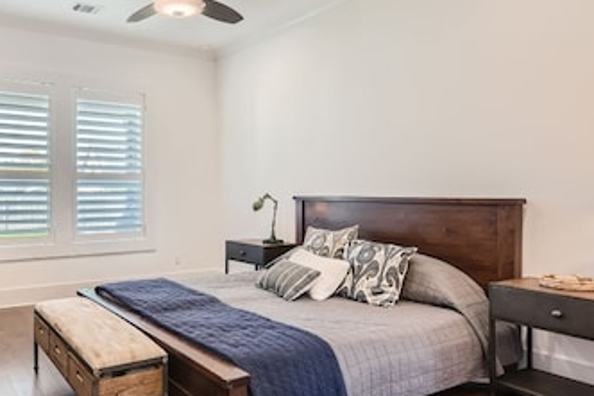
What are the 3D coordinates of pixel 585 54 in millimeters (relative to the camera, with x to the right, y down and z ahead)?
(1704, -868, 3374)

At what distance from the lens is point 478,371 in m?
3.26

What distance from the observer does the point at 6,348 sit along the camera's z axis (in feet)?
11.9

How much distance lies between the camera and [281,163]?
559 centimetres

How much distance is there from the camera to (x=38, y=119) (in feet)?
16.6

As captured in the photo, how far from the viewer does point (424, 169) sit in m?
4.23

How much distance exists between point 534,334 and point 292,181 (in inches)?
105

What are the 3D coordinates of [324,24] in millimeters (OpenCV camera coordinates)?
(229, -1700, 5037)

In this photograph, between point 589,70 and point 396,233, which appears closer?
point 589,70

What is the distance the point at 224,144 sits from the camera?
21.3 feet

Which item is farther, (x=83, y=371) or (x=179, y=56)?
(x=179, y=56)

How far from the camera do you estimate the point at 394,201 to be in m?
4.26

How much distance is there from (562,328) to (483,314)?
0.52 metres

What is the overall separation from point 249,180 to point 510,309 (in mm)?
3527

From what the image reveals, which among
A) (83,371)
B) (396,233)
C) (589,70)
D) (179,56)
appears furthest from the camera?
(179,56)

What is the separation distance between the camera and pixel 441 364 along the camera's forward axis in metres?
3.02

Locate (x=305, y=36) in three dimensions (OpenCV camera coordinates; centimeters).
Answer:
(4, -166, 526)

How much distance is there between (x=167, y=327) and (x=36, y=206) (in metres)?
3.19

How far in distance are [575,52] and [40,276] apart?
16.7 feet

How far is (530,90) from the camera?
363cm

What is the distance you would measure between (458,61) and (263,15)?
6.99 ft

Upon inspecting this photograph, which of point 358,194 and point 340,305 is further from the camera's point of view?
point 358,194

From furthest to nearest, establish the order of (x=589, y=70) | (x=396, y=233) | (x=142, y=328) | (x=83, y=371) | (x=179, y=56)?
(x=179, y=56) > (x=396, y=233) > (x=589, y=70) > (x=142, y=328) > (x=83, y=371)
